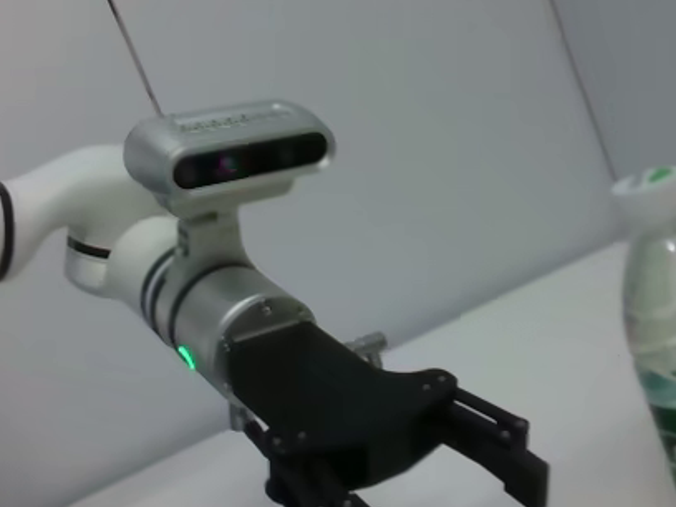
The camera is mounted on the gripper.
From where the picture was taken, the surface at x=196, y=260 is about 49 centimeters away.
The z-distance from the camera to the surface at x=610, y=320 is 79 centimeters.
The direct distance between the surface at x=610, y=320 and the surface at x=196, y=260 works out to 42 centimeters.
From the surface at x=600, y=284 to the surface at x=386, y=436 it is 54 centimeters.
The surface at x=564, y=209 and the surface at x=645, y=494 differ in depth, and the closer of them is the surface at x=645, y=494.
A string stretched from the surface at x=113, y=216 to the surface at x=564, y=209 would measure 52 centimeters.
